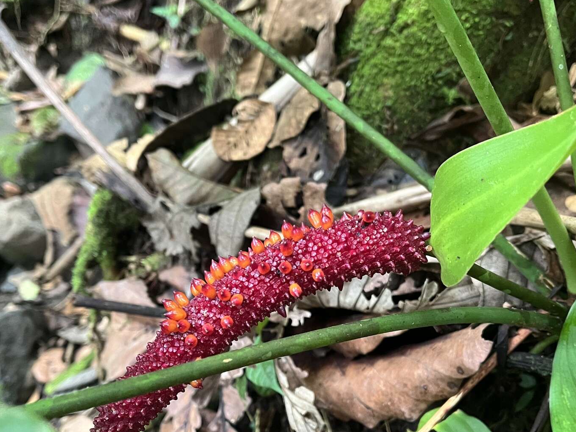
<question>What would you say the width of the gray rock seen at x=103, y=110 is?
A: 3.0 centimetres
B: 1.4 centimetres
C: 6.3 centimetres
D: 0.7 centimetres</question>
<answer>C</answer>
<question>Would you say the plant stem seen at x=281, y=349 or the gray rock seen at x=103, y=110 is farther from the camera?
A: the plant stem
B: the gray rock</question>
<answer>B</answer>
